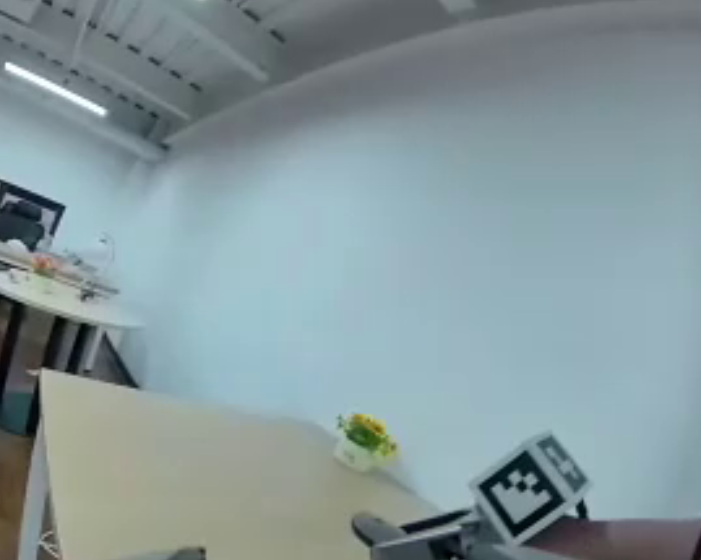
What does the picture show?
A tilted view of an office-like room with light wooden tables, potted flowers, a plain pale wall and part of a gripper with a black-and-white marker cube.
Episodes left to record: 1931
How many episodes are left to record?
There are 1931 episodes left to record.
Would you say the surface at x=652, y=92 lies more than 2000 millimeters from where the camera is?
no
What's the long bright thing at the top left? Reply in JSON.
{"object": "ceiling light"}
Please tell me the depth of the point at x=384, y=530 as seen from the camera. (in mm) Tell me briefly.
I'd say 335 millimeters.
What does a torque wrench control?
How tightly a bolt is turned
Report the point-to-point distance between the point at x=384, y=530 and the surface at x=95, y=181. (in mm) Tell me briefly.
Straight line: 6569 millimeters.
Which one is more in the foreground, the surface at x=530, y=225 or the surface at x=564, y=381? Tell me briefly.
I'd say the surface at x=564, y=381.
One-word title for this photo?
Office
